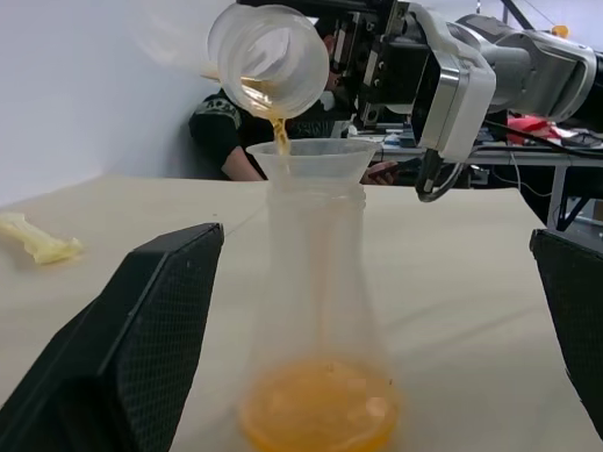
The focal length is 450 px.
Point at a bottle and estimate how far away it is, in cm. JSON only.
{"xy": [266, 54], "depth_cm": 22.3}
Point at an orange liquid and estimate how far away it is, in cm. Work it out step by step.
Location: (317, 415)
Edge pixels: (241, 414), (396, 414)
Apparent size = 396 - 241 = 155 px
Actual size ≈ 8.5 cm
Distance from the camera = focal length × actual size / apparent size = 450 × 8.5 / 155 = 24.7 cm
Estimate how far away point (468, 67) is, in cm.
21.2
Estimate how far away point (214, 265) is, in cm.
9.5
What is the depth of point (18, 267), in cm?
45.1
